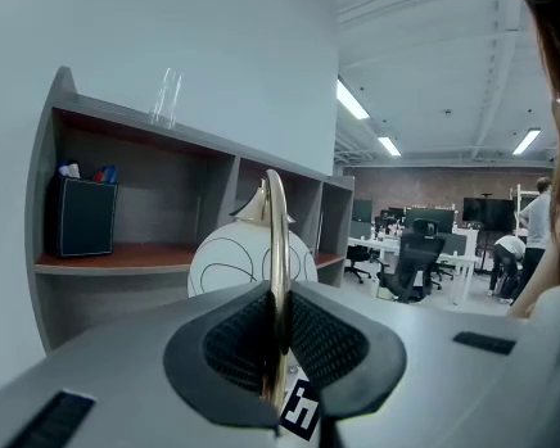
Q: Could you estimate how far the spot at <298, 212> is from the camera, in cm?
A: That's 61.5 cm.
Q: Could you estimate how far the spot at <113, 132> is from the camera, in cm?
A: That's 23.9 cm.
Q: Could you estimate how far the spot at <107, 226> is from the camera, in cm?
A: That's 24.4 cm.
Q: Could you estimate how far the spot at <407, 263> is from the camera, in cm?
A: That's 175.7 cm.
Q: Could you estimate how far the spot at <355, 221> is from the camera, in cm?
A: That's 281.0 cm.
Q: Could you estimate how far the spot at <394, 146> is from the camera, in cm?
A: That's 341.2 cm.
